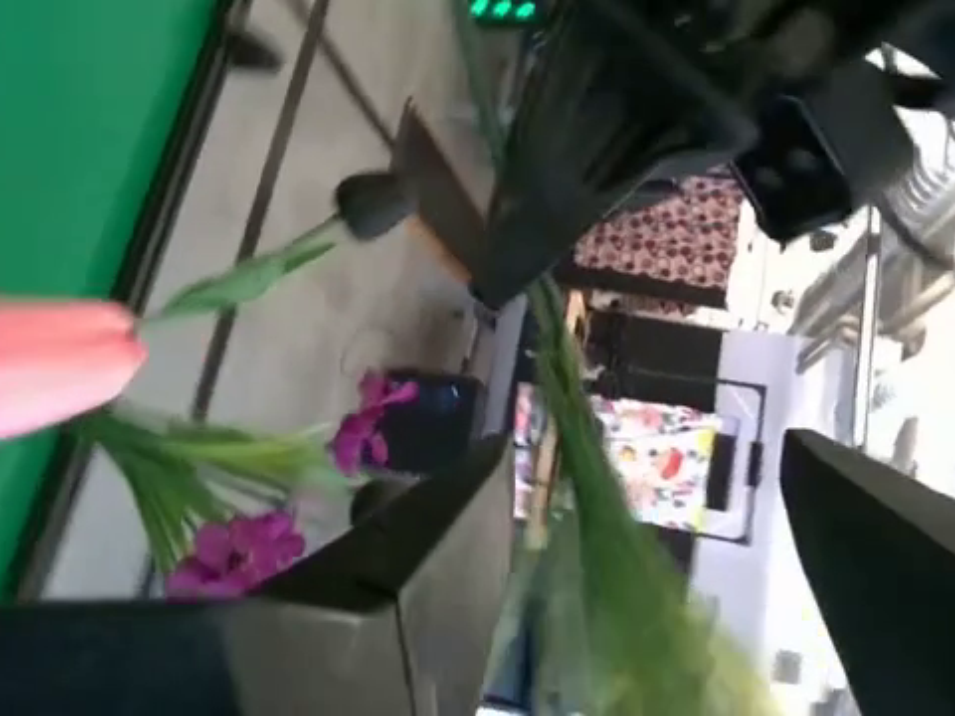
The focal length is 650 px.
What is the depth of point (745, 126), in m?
0.17
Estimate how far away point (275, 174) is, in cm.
205.5
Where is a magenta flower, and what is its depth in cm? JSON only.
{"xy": [249, 547], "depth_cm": 31.2}
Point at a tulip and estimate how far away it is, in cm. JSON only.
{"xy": [42, 357], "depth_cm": 14.0}
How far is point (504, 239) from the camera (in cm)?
17.6
